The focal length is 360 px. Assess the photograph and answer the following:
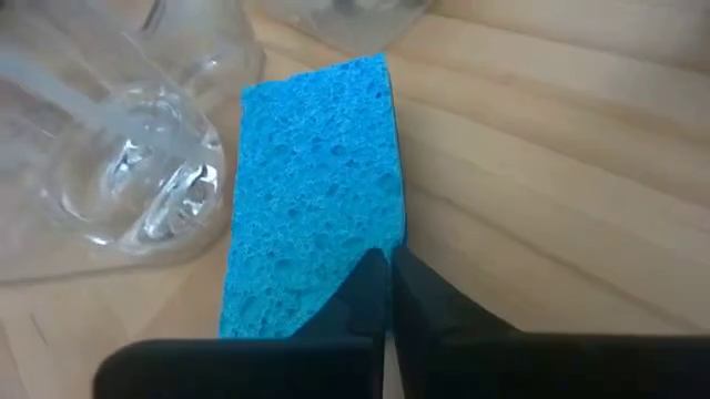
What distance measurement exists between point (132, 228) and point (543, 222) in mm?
187

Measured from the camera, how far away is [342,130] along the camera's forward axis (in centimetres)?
12.8

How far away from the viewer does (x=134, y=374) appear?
0.115 ft

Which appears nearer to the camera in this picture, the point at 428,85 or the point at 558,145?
the point at 558,145

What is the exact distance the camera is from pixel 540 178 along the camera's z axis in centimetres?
12.8

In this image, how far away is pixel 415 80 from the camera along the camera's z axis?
6.73 inches

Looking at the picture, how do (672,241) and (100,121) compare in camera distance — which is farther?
(100,121)

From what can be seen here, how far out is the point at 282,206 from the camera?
121 millimetres

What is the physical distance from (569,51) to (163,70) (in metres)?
0.251

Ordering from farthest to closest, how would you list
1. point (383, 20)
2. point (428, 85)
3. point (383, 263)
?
point (383, 20)
point (428, 85)
point (383, 263)

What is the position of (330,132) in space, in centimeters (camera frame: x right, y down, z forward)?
(-0.8, -2.5, 12.9)

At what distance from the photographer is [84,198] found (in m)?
0.209

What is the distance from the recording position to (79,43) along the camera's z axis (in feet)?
1.077

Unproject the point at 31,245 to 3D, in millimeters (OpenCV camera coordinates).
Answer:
(-184, 25, 204)

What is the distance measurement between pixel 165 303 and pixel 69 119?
7.84 inches

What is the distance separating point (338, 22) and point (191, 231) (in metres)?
0.137

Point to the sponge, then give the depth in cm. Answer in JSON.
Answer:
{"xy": [311, 200], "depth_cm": 11.9}

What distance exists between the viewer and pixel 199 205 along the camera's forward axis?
175mm
